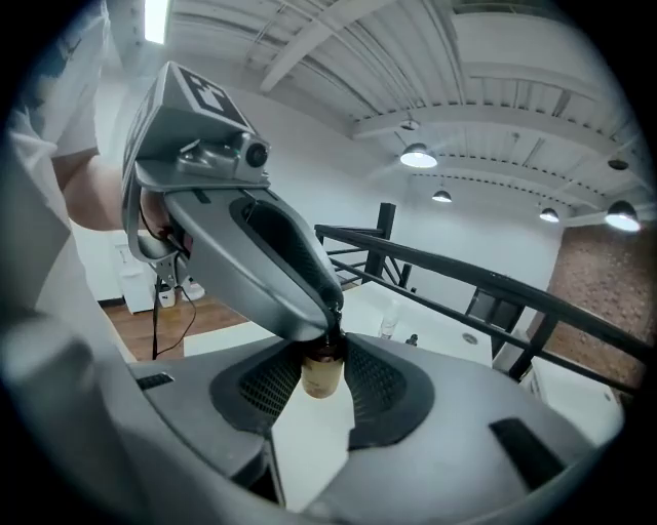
Which is nearer to us in this shot, the small amber bottle at x=320, y=370 or the spot at pixel x=336, y=392? -> the small amber bottle at x=320, y=370
Tell me how far into the scene the spot at pixel x=312, y=271 sits, measured from the camera. -> 4.6 in
Depth order question: does the spot at pixel x=387, y=319 come after the spot at pixel x=383, y=215 going away from the camera? Reply YES or NO. -> NO
Distance to the spot at pixel x=306, y=145 exceeds distance to the spot at pixel x=349, y=236 by how much? -> 48.7 in
What's the z-distance of the spot at pixel x=388, y=129 from the camera? -> 83.8 in
what's the real distance the small amber bottle at x=320, y=370 to the spot at pixel x=306, y=145 -> 112.5 in
